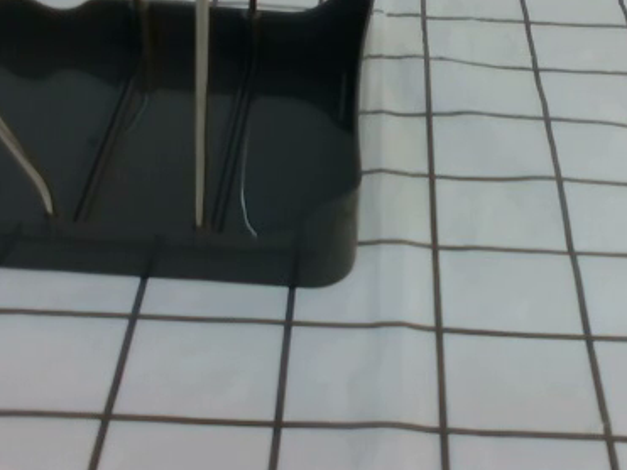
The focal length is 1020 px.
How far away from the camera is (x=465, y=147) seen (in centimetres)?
40.7

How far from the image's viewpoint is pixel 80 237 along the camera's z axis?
1.131ft

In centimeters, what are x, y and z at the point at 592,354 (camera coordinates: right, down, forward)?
(9.1, 3.9, 32.8)

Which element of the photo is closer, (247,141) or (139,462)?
(139,462)

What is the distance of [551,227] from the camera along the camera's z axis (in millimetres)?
372

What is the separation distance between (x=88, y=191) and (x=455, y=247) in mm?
137

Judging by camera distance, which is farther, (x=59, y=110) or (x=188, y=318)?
(x=59, y=110)

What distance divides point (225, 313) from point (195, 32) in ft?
0.488

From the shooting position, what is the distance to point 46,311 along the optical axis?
33.9 cm

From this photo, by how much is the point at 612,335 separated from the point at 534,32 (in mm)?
186

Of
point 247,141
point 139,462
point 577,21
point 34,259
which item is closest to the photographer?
point 139,462

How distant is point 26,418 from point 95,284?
0.182 ft

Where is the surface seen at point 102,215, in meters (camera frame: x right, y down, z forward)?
(-0.076, -0.007, 0.379)

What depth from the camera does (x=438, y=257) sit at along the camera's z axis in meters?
0.360

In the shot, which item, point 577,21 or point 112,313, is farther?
point 577,21

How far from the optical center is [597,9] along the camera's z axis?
0.486 metres

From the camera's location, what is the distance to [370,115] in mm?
422

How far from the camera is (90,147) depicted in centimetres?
40.6

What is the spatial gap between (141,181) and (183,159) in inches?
0.76

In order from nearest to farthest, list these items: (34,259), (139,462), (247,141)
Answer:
(139,462)
(34,259)
(247,141)

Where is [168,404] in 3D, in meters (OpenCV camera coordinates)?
(-0.043, 0.051, 0.312)

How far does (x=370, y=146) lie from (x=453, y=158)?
33 millimetres

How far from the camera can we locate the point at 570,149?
407mm
